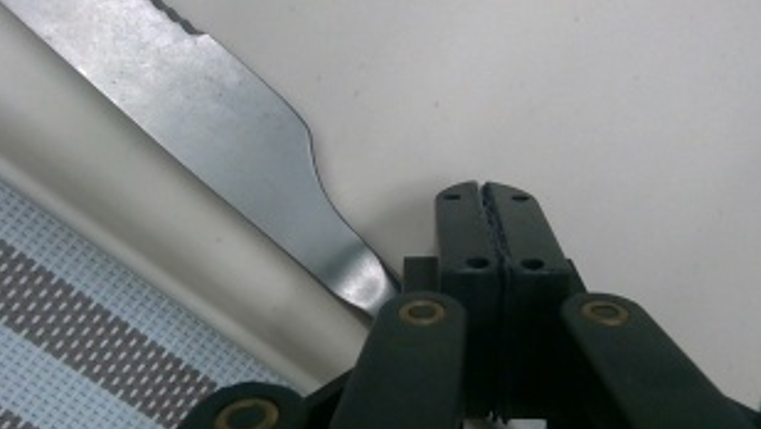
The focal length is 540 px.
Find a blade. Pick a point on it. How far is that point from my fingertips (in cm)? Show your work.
Where the fingertips would meet: pixel (491, 261), depth ≈ 11.2 cm
Blade: pixel (203, 104), depth ≈ 9.8 cm
Forward = object depth − fingertip depth = 9.8 − 11.2 = -1.4 cm
Right of the fingertips ≈ -5.4 cm
Down from the fingertips ≈ -2.9 cm
Total distance = √(forward² + right² + down²) = √((-1.4)² + (-5.4)² + (-2.9)²) = 6.3 cm
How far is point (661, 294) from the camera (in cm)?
12.3
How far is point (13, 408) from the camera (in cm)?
9.2
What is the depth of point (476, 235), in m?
0.09
